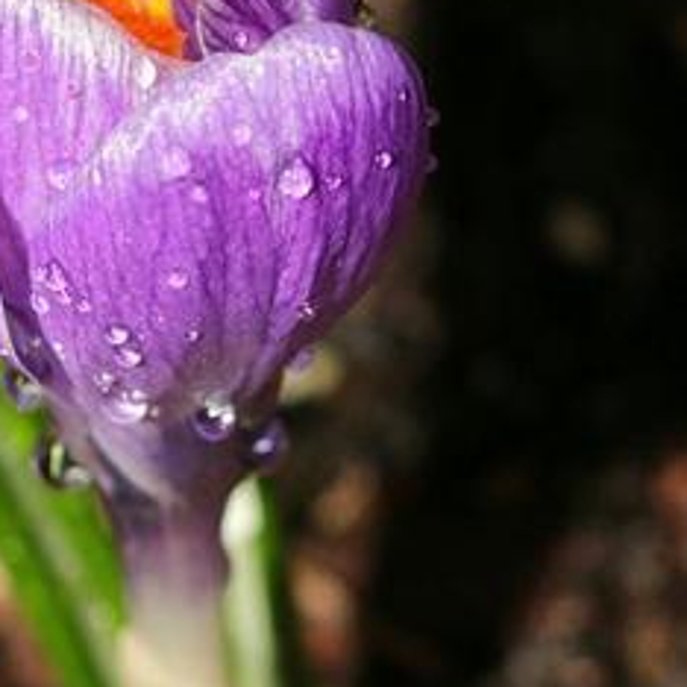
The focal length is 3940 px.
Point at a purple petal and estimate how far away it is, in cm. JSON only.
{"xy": [230, 221], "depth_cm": 21.5}
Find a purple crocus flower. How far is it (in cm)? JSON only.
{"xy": [142, 215], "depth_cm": 21.3}
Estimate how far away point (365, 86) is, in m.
0.212
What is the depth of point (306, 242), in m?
0.219
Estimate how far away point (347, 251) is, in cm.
22.2
